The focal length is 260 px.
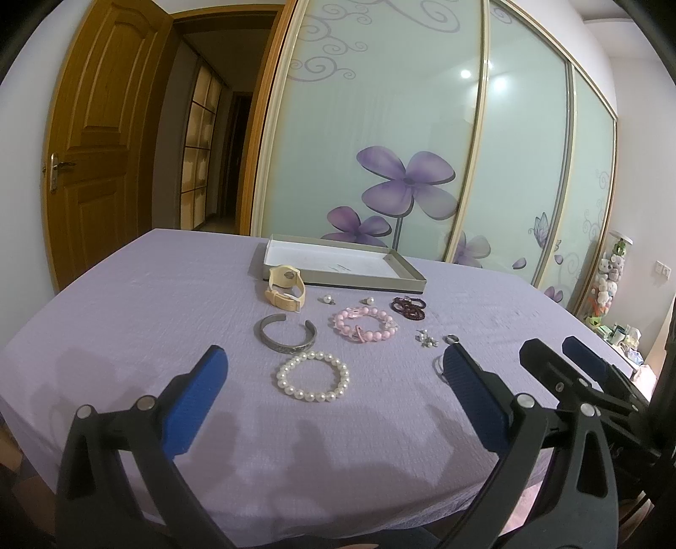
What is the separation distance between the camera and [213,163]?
308.2 cm

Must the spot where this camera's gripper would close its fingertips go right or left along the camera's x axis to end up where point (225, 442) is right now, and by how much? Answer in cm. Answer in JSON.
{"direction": "left", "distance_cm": 8.4}

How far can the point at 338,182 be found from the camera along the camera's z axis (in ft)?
2.98

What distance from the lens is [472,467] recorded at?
0.15 m

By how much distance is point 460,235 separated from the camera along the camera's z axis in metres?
1.10

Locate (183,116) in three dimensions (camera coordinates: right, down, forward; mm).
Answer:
(-1490, -1538, 1827)

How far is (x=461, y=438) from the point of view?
0.608 feet

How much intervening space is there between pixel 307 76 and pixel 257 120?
248 mm

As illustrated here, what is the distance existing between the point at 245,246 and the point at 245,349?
0.34m

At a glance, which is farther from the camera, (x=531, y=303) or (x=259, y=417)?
(x=531, y=303)

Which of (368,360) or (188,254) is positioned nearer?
(368,360)

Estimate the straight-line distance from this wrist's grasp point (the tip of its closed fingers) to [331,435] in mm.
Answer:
107

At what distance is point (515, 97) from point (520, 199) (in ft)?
1.79

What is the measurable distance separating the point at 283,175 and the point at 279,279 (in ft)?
2.01

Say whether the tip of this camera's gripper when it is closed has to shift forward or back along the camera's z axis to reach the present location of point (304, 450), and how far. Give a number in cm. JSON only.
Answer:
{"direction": "forward", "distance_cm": 3.3}

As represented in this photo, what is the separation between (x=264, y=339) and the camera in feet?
0.89

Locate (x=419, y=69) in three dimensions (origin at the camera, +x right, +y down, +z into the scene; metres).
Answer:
(0.324, -0.819, 0.746)

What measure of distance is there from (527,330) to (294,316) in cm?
44.5

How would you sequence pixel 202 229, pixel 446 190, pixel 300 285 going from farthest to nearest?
1. pixel 202 229
2. pixel 446 190
3. pixel 300 285

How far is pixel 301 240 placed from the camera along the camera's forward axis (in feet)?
1.93

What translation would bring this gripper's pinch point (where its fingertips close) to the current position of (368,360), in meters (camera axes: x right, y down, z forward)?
(0.035, 0.060, 0.149)

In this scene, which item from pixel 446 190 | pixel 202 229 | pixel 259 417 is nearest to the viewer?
pixel 259 417

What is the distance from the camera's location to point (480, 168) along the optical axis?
3.156 ft

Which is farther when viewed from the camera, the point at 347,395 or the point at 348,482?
the point at 347,395

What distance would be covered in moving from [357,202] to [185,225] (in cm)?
248.6

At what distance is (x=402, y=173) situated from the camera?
927mm

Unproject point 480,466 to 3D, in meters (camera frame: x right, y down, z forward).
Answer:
(0.125, 0.166, 0.155)
